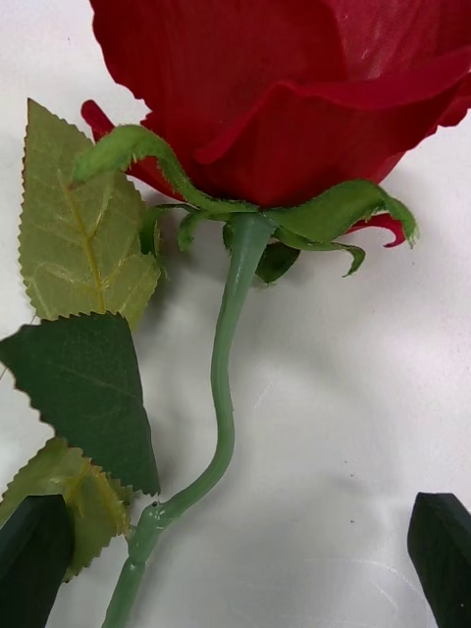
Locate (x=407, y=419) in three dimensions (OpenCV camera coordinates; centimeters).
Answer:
(5.5, 3.2, 11.8)

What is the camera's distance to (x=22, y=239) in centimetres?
11.5

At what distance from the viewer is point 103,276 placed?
112 mm

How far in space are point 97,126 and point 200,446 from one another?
0.086 meters

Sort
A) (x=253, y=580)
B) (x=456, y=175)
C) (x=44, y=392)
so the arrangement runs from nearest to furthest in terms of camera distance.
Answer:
(x=44, y=392) → (x=253, y=580) → (x=456, y=175)

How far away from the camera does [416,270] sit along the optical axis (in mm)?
127

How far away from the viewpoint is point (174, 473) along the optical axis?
0.110m

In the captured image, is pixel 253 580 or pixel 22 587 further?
pixel 253 580

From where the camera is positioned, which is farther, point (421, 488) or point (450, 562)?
point (421, 488)

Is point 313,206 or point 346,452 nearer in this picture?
point 313,206

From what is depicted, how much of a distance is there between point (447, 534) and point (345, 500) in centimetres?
3.4

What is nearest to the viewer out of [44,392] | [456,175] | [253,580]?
[44,392]

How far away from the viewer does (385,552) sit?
0.111 metres

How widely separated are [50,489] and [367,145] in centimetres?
11.3

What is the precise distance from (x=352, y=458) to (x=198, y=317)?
2.47 inches

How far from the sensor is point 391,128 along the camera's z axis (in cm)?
6.6

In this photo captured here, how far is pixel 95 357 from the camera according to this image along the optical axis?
0.067 metres

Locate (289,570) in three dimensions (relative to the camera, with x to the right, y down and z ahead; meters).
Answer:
(0.017, 0.072, 0.108)

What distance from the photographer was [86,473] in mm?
104

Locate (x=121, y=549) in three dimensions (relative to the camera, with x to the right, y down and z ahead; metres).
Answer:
(-0.030, 0.065, 0.105)

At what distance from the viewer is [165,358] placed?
0.115 m

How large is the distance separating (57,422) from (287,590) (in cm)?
8.5

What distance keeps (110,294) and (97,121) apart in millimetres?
47
